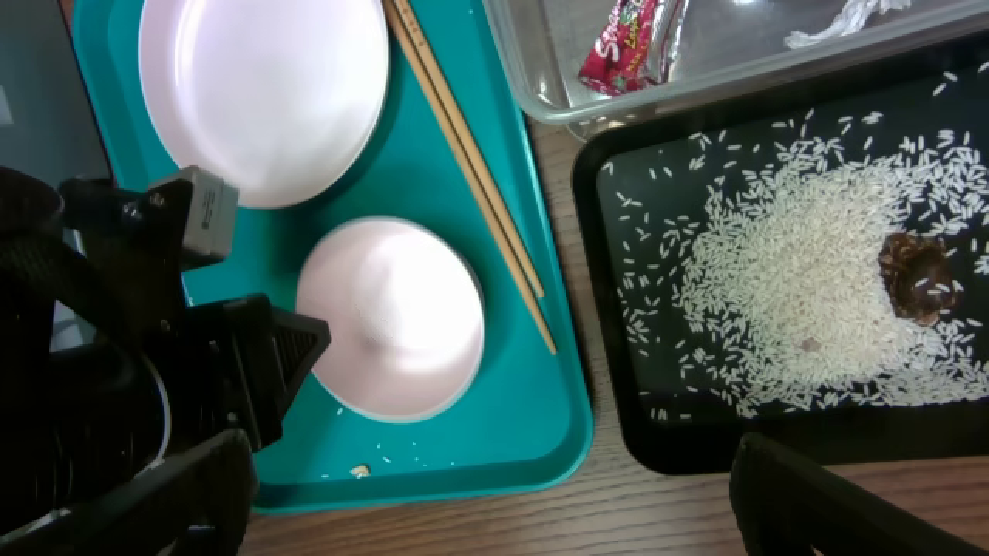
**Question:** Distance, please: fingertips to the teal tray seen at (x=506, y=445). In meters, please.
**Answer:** 0.249 m

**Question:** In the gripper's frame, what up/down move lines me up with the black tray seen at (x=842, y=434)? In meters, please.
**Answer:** down by 0.119 m

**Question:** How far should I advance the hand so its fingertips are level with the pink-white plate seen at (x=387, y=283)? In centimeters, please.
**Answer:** 22.8 cm

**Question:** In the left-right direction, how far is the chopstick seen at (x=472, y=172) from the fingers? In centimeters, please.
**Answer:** left by 1.2 cm

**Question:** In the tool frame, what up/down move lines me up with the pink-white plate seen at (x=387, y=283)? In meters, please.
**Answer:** down by 0.071 m

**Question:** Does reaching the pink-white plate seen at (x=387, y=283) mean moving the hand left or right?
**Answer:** left

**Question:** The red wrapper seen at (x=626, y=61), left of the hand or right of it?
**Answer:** right

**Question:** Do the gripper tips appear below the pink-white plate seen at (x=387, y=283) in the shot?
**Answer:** yes

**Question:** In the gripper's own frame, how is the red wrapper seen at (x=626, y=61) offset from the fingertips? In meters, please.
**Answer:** right by 0.070 m; up by 0.065 m; forward by 0.212 m

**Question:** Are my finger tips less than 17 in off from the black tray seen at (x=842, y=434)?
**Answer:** yes

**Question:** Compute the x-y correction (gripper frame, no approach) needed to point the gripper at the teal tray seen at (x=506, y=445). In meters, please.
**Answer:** right by 0.009 m; down by 0.168 m

